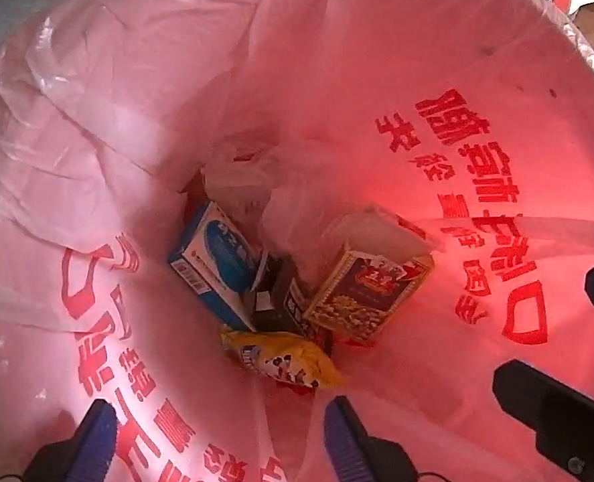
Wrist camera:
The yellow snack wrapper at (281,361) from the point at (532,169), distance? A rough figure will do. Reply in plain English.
~8 inches
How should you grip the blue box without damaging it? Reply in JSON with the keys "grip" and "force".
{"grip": "pinch it across its narrow sides", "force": "light, so the thin cardboard isn't crushed"}
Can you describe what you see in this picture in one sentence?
I'm looking down into a container lined with a pink plastic bag with red Chinese lettering, with several small boxes and a yellow packet at the bottom.
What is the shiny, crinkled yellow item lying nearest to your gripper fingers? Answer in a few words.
A yellow snack packet
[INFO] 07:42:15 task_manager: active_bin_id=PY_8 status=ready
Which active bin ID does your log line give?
The active bin ID is PY_8.
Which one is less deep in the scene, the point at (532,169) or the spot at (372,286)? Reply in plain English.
the point at (532,169)
